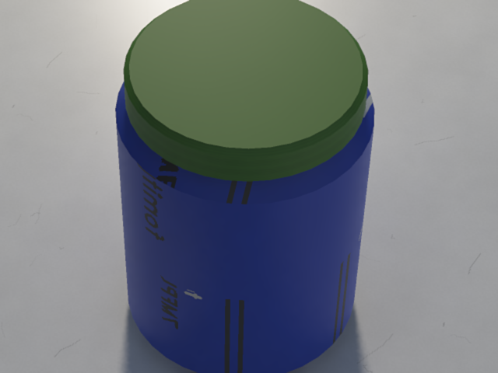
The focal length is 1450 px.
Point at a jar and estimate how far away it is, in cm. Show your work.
Position in the image: (243, 182)
Edge pixels: (120, 186), (366, 186)
Span in the image = 366 − 120 = 246 px
Actual span ≈ 8.5 cm
Distance = focal length × actual span ÷ span in the image = 1450 × 8.5 ÷ 246 = 50.1 cm
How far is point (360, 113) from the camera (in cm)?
47.7
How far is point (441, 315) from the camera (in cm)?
56.7
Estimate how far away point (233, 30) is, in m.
0.49
